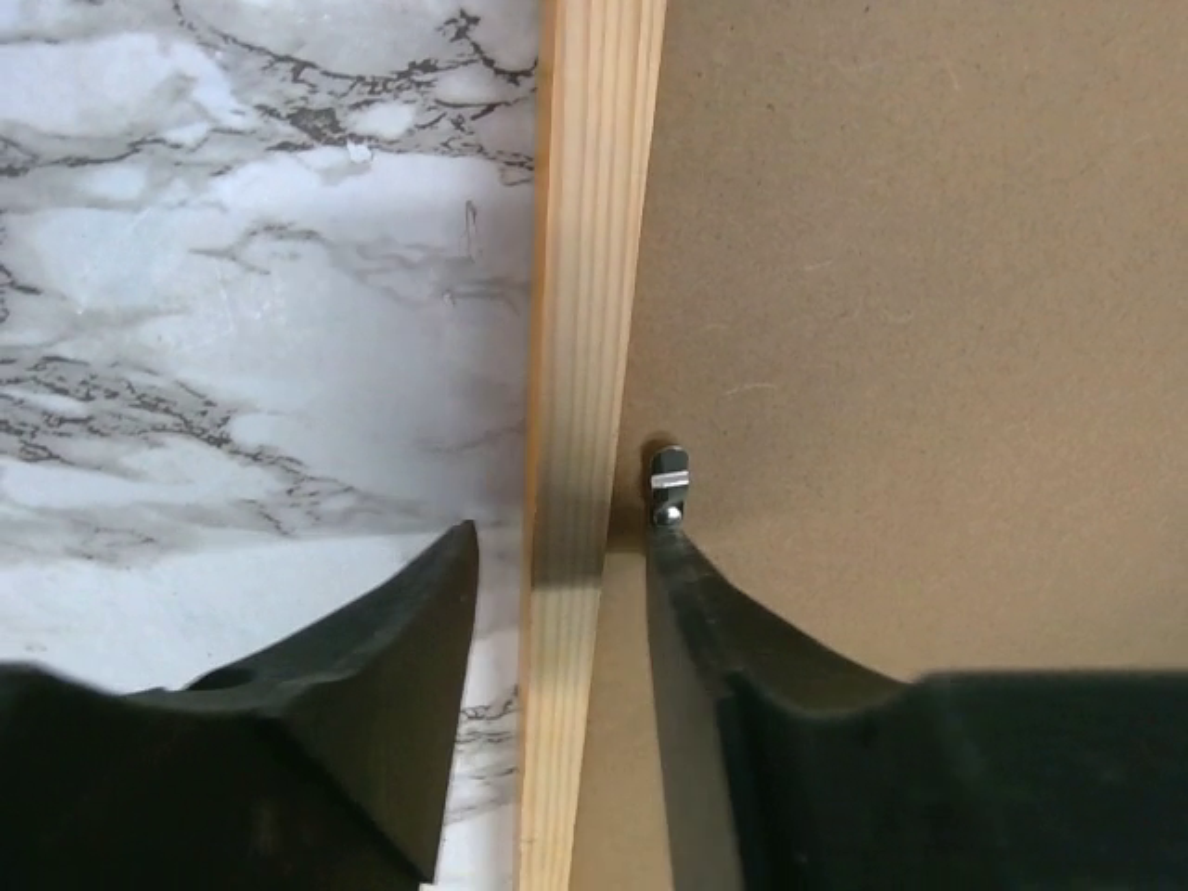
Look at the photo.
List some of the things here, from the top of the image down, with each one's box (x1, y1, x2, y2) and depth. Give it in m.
1. brown wooden board: [516, 0, 666, 891]; 0.102 m
2. small black metal clip: [648, 446, 691, 527]; 0.148 m

